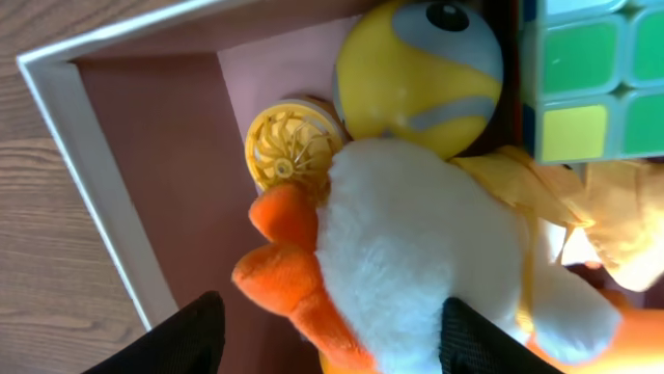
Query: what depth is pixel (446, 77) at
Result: 100 millimeters
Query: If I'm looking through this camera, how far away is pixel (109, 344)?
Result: 302 millimeters
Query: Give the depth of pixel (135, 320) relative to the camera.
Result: 276 millimeters
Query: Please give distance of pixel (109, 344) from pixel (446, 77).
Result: 357 millimeters
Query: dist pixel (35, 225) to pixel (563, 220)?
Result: 348 millimeters
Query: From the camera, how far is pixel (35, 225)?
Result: 264 millimeters
